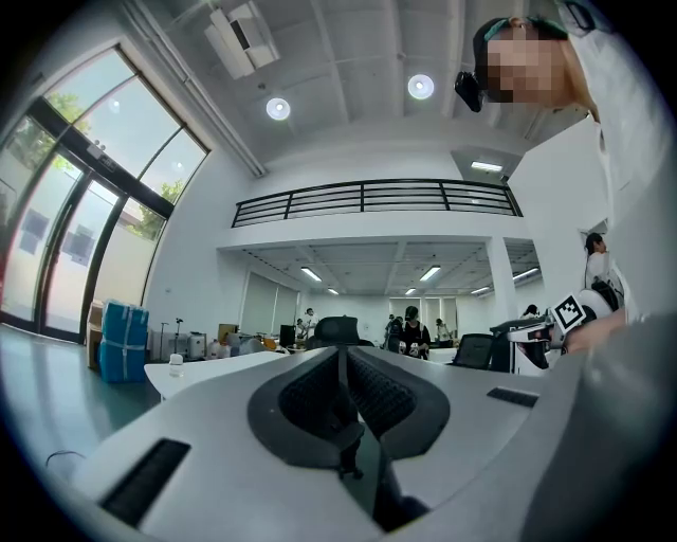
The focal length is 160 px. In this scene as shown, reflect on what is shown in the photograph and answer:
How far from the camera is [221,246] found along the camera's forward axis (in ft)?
9.78

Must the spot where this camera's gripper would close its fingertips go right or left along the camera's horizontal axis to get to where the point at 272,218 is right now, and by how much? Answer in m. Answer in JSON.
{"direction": "left", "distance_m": 1.416}

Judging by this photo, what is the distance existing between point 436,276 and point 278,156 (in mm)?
5793

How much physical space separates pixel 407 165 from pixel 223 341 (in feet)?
18.56

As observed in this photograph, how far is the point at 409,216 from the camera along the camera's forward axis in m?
2.24

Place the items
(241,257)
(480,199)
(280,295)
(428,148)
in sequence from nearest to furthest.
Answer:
(480,199), (428,148), (241,257), (280,295)

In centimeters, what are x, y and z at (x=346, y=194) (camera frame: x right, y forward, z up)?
(14.2, 288.5, 144.0)

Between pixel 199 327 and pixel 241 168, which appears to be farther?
pixel 241 168

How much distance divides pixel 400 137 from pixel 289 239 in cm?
340.0

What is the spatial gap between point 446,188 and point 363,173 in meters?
1.69

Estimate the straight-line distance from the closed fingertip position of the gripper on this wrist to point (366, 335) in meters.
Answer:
6.87

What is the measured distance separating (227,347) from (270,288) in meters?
2.63

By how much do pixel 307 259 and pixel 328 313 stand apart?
11.747 feet

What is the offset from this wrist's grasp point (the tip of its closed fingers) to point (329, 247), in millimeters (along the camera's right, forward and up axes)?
(-204, 3169, 518)

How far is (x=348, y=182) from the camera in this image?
286.5 cm

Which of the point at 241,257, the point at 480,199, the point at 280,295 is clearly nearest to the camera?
the point at 480,199

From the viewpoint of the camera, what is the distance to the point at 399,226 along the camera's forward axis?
2.24 metres

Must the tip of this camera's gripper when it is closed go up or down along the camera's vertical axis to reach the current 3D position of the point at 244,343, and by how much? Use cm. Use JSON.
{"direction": "down", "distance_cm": 159.4}

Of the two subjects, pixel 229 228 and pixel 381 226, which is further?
pixel 229 228

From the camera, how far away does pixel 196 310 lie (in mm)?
2498

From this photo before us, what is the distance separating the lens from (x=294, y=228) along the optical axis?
2.64 meters

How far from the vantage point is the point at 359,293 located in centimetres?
687.7

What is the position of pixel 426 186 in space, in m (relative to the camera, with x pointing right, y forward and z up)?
(1.642, 2.579, 1.549)

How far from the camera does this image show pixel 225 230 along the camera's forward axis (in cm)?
308.8

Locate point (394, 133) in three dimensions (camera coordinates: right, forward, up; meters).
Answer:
(1.290, 2.977, 3.186)

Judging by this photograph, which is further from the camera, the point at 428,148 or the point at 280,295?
the point at 280,295

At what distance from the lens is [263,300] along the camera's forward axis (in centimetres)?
466.5
